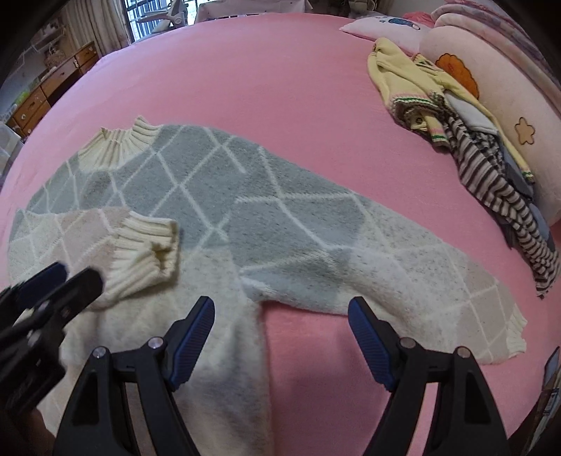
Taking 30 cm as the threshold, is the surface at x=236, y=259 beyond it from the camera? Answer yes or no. No
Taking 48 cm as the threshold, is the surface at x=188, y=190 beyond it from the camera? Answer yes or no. No
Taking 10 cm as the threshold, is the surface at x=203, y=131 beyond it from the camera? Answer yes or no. Yes
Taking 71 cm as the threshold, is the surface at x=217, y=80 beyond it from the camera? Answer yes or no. No
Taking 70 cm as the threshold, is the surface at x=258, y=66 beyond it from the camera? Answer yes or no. No
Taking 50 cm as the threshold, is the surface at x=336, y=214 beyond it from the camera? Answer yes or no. No
